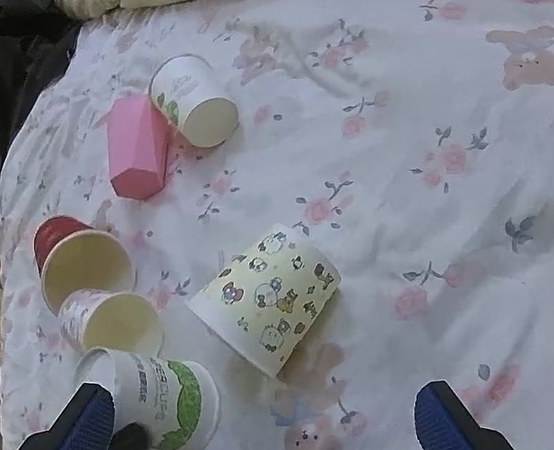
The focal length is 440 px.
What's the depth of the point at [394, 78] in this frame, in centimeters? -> around 30.3 centimeters
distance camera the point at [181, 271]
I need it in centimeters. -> around 35.1 centimeters
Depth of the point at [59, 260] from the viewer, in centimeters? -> around 32.8 centimeters
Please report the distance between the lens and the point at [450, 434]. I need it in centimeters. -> around 8.8 centimeters
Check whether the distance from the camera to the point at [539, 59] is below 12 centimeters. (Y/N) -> N
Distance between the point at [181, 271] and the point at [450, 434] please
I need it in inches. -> around 11.4 inches
